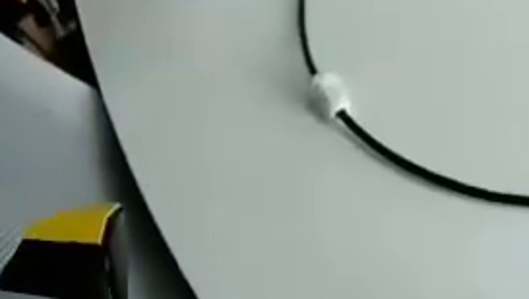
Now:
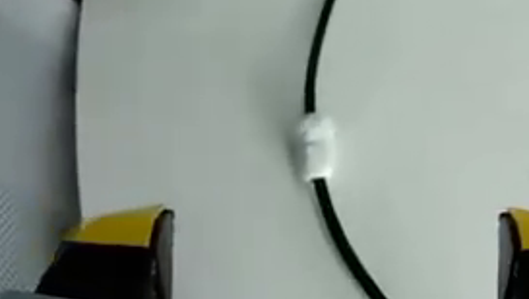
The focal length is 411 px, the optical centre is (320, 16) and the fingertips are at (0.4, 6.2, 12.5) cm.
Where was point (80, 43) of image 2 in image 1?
[107, 107]
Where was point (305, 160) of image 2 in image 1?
[326, 105]
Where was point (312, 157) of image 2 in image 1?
[330, 99]
